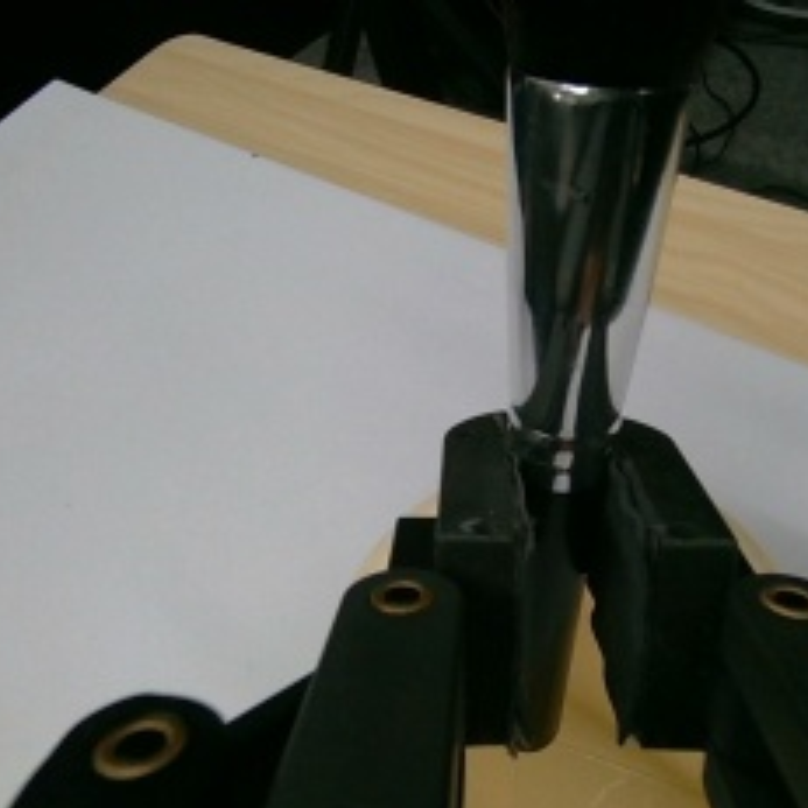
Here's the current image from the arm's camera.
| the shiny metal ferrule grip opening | 1.5 centimeters |
